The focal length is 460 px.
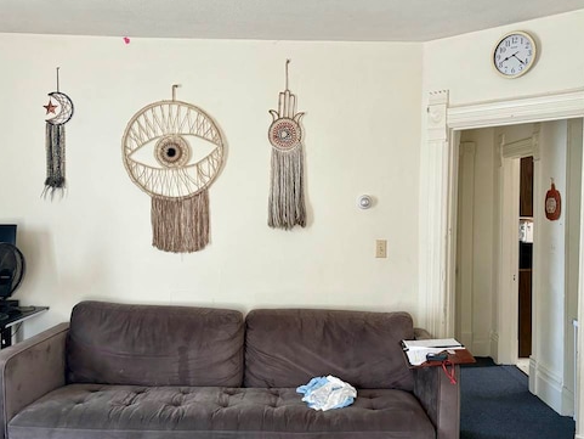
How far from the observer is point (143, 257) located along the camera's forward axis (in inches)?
113

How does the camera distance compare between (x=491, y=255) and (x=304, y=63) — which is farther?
(x=491, y=255)

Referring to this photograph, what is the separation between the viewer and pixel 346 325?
2523mm

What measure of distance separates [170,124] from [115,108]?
351 mm

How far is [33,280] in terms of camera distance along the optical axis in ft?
9.43

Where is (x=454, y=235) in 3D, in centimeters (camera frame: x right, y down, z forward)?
(100, 10, 280)

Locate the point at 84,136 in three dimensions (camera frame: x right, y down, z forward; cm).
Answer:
(-128, -50, 287)

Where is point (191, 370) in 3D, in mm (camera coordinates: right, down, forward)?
(-543, 815, 2463)

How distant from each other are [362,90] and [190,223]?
1.33 metres

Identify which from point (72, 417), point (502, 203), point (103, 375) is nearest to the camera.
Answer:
point (72, 417)

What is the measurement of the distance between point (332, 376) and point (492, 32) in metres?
2.07

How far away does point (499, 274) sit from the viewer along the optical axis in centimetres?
424

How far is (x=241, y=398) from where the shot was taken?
2.24 meters

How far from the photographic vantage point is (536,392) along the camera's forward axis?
3391 millimetres

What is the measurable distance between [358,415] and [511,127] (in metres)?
3.12

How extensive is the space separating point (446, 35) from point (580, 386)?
2.03m

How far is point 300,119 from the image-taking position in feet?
9.29

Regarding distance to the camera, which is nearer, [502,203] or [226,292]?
[226,292]

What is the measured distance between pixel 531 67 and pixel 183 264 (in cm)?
226

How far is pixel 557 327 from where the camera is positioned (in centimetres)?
321

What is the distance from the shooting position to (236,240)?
284cm

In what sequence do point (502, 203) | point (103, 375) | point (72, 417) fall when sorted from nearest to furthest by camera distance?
point (72, 417), point (103, 375), point (502, 203)

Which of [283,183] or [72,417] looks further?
[283,183]
